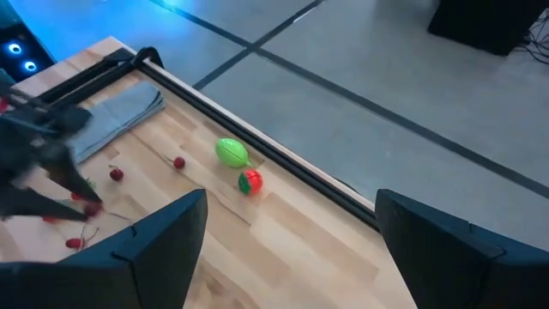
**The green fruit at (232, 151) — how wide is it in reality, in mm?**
Somewhere near 61 millimeters.

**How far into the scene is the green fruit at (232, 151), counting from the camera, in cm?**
I'd estimate 53.2 centimeters.

